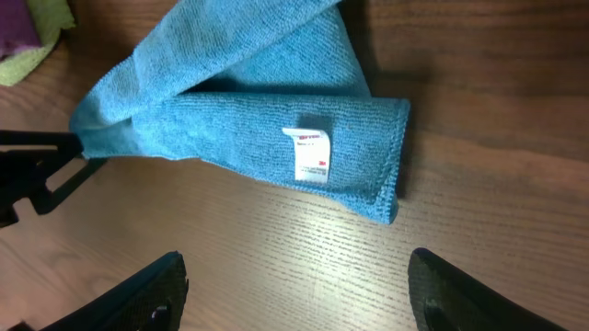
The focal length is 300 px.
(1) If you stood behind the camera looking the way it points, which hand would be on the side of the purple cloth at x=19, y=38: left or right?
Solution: left
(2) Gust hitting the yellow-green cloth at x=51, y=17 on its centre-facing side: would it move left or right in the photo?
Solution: left
